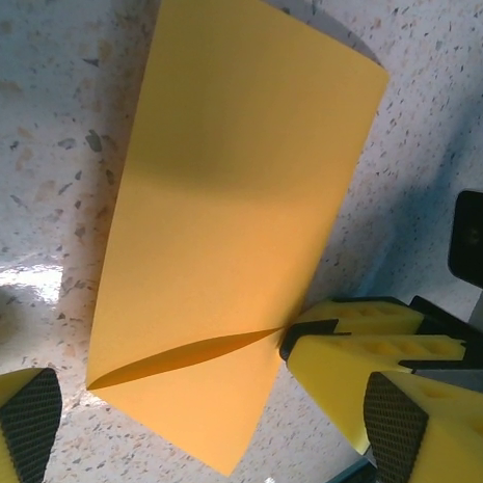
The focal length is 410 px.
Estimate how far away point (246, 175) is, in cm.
11.1
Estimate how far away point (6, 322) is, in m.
0.095
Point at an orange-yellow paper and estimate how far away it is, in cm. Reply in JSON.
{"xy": [255, 113], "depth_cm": 10.4}
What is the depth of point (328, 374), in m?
0.145
